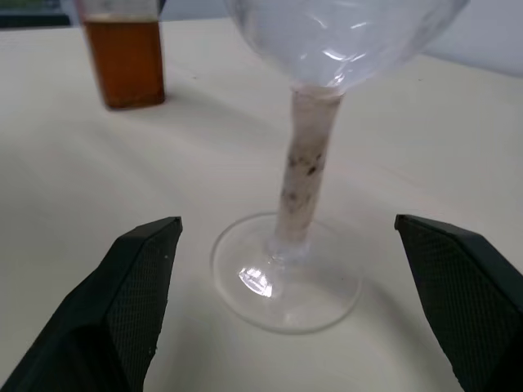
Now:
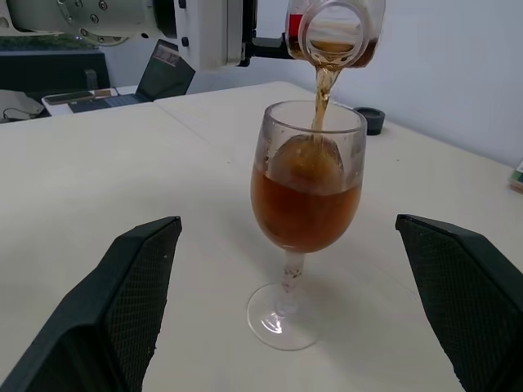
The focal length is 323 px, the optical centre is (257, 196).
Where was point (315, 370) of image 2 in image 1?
[360, 373]
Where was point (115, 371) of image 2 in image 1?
on the gripper
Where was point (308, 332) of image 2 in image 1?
[334, 294]
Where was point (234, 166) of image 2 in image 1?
[204, 75]
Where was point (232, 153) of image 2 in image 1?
[201, 64]
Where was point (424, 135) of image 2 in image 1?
[448, 56]
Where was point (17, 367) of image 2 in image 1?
on the gripper
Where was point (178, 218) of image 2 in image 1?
on the gripper
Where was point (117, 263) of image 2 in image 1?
on the gripper
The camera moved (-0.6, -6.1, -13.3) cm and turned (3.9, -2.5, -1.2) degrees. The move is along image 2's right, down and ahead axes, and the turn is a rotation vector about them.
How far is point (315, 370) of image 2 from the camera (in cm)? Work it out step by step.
In image 1: (360, 373)
Lens distortion: small
Without the rotation = (360, 373) rotated by (-3.9, 2.5, 1.2) degrees = (376, 408)
Parallax in x = 376 - 315 = 61 px
Pixels from centre = 376 - 257 = 119 px
Depth = (focal length * move right - pixels from centre * move ahead) / parallax = (323 * (-0.6) - 119 * (-13.3)) / 61 = (-193.8 - (-1582.7)) / 61 = 1388.9 / 61 = 22.8 cm
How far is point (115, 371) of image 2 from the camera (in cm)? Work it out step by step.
In image 1: it moves with the camera, so can't triangulate
Depth: about 6.1 cm
